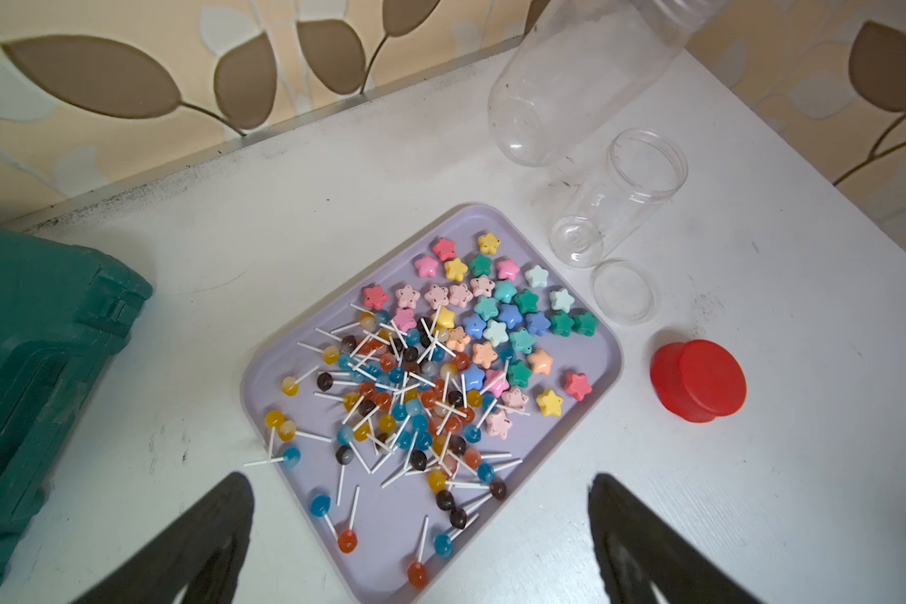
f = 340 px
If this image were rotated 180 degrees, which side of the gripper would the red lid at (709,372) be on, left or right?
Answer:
Left.
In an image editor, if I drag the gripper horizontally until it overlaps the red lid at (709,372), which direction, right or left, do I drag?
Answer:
Right.
